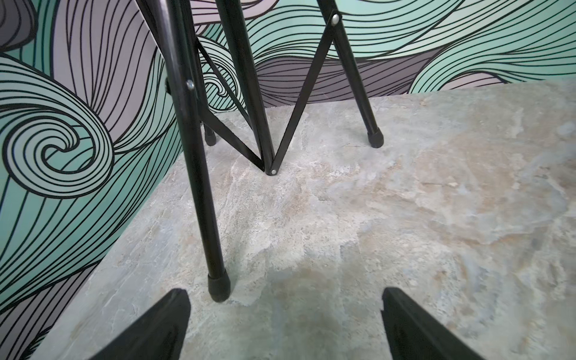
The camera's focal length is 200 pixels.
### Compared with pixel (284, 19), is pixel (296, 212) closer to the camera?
yep

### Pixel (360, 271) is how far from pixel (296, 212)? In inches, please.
3.4 inches

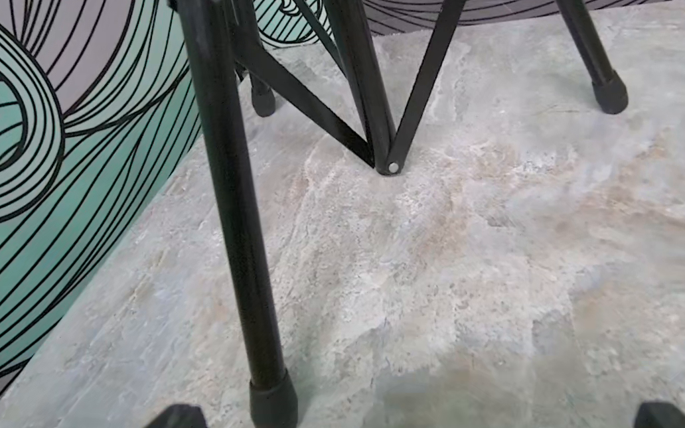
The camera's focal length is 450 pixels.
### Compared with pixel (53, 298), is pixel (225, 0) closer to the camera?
yep

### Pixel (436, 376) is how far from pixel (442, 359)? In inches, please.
0.3 inches

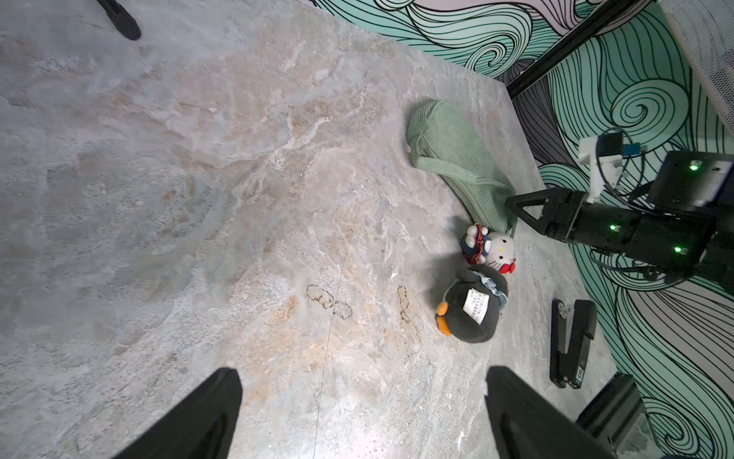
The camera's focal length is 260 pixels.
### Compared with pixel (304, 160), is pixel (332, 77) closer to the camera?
nope

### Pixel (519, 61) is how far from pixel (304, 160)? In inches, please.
26.8 inches

